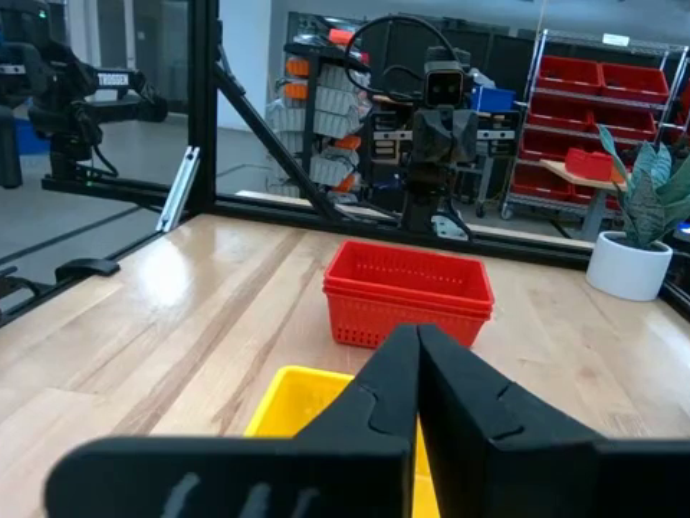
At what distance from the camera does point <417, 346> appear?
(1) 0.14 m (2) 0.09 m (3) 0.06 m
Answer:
2
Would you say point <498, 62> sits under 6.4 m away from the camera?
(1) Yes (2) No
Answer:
1
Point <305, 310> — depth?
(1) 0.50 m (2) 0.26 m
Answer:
1
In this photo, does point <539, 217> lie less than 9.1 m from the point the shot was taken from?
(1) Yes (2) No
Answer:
1
